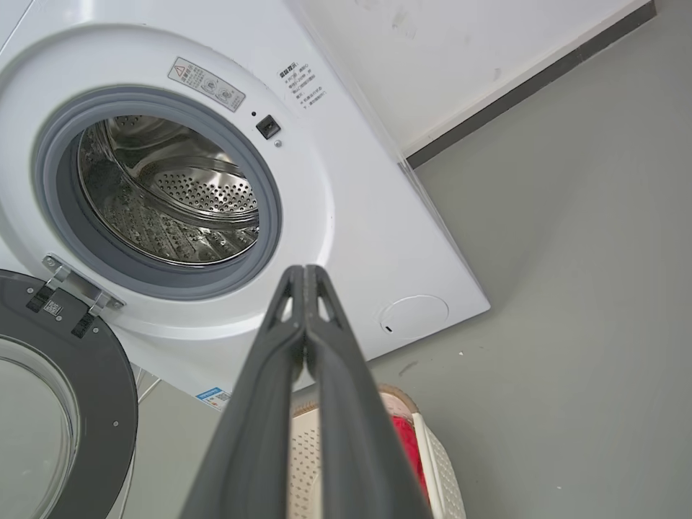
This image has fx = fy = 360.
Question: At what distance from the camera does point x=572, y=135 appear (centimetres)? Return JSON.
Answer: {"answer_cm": 81.6}

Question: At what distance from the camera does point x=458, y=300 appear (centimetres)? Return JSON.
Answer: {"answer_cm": 60.8}

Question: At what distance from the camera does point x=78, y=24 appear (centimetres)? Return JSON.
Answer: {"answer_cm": 31.2}

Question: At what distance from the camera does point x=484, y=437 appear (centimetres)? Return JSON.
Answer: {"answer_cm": 54.0}

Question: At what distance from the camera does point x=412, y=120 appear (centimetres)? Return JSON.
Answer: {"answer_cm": 99.7}

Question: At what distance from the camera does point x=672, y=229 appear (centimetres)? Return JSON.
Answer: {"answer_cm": 57.8}

